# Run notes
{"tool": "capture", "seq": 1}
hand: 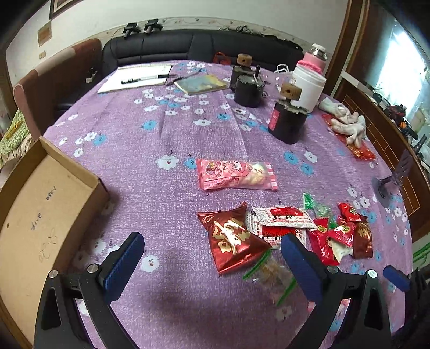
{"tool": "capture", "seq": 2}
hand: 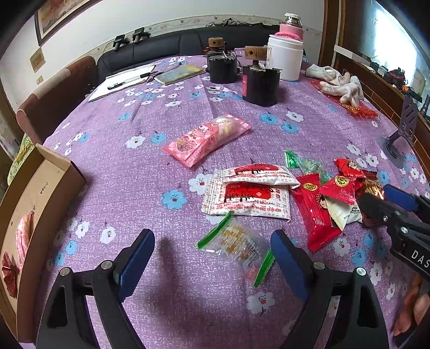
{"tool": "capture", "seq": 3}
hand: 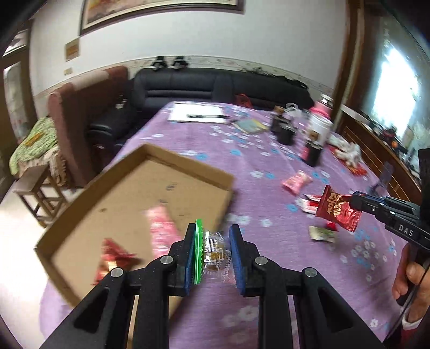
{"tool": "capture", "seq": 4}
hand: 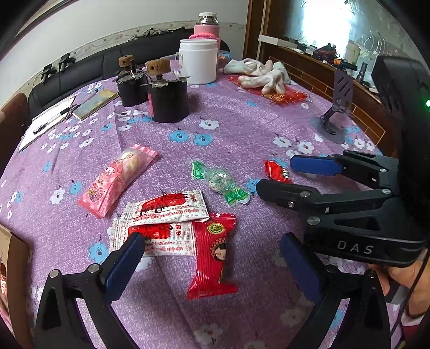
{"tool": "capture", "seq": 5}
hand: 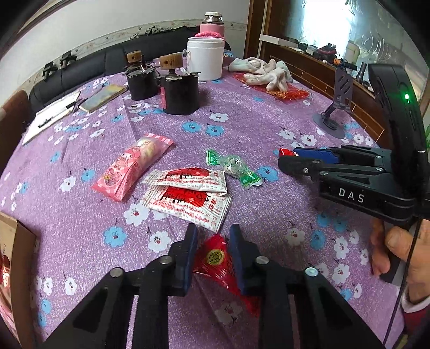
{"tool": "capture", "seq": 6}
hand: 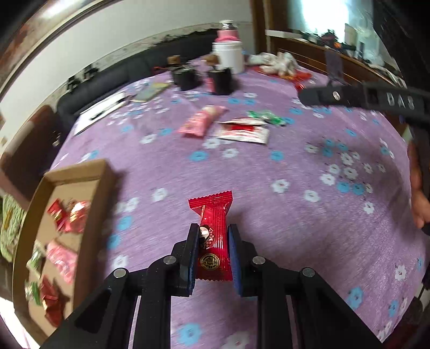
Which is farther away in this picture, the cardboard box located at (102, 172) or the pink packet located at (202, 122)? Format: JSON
{"value": "pink packet"}

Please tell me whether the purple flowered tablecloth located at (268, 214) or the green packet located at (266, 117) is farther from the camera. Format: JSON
{"value": "green packet"}

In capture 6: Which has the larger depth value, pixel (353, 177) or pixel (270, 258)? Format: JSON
{"value": "pixel (353, 177)"}

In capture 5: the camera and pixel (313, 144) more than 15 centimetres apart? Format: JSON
{"value": true}

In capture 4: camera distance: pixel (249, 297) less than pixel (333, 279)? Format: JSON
{"value": false}

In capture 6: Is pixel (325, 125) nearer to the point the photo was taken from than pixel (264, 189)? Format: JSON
{"value": false}

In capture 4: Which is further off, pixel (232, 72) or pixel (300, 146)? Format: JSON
{"value": "pixel (232, 72)"}

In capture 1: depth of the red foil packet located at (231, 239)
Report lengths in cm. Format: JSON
{"value_cm": 13.7}

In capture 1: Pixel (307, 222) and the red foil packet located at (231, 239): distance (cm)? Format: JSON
{"value_cm": 8.7}

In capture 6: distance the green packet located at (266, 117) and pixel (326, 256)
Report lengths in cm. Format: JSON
{"value_cm": 22.0}

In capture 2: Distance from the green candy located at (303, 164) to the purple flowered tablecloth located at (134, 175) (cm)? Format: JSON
{"value_cm": 17.7}

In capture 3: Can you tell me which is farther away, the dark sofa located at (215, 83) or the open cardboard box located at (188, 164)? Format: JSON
{"value": "dark sofa"}

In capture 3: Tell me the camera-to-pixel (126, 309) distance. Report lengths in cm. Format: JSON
{"value_cm": 5.2}

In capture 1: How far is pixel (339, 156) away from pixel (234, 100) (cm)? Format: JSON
{"value_cm": 24.5}

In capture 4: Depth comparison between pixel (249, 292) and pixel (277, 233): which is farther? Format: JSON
{"value": "pixel (277, 233)"}

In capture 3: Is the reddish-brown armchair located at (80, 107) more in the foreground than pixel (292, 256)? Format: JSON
{"value": false}

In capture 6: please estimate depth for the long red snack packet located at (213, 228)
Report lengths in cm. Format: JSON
{"value_cm": 11.6}

